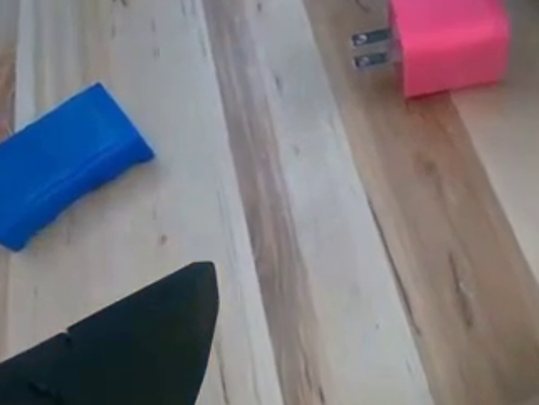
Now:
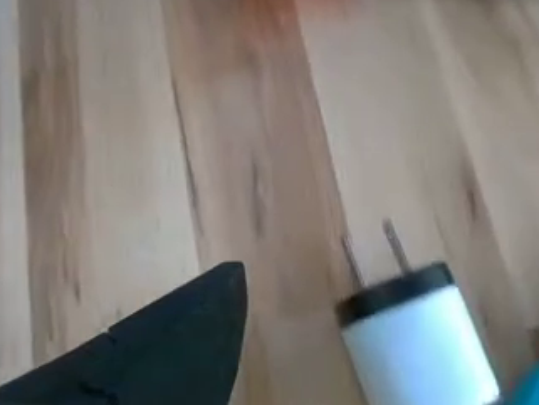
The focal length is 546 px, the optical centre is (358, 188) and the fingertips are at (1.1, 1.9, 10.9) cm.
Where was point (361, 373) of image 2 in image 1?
out of view
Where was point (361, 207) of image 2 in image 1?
out of view
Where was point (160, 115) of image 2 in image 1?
[361, 229]
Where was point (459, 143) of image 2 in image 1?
out of view
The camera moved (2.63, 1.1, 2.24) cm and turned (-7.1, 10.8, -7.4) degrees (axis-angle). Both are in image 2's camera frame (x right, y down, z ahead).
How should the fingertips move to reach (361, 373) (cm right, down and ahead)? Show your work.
Match in image 1: out of view, so can't triangulate
Estimated depth ≈ 13.1 cm
Right of the camera = (x - centre x) · depth / focal length = (361 - 358) · 13.1 / 546 = 0.1 cm
Down from the camera = (y - centre y) · depth / focal length = (373 - 188) · 13.1 / 546 = 4.4 cm
From the fingertips = (right, down, depth) - fingertips = (0.1, 4.4, 13.1) - (1.1, 1.9, 10.9) = (-1.0, 2.5, 2.2) cm
Between the fingers? no
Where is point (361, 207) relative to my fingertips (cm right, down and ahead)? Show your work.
Match in image 1: out of view, so can't triangulate
Estimated depth ≈ 16.6 cm
Right of the camera = (x - centre x) · depth / focal length = (361 - 358) · 16.6 / 546 = 0.1 cm
Down from the camera = (y - centre y) · depth / focal length = (207 - 188) · 16.6 / 546 = 0.6 cm
From the fingertips = (right, down, depth) - fingertips = (0.1, 0.6, 16.6) - (1.1, 1.9, 10.9) = (-1.0, -1.3, 5.7) cm
Between the fingers? no
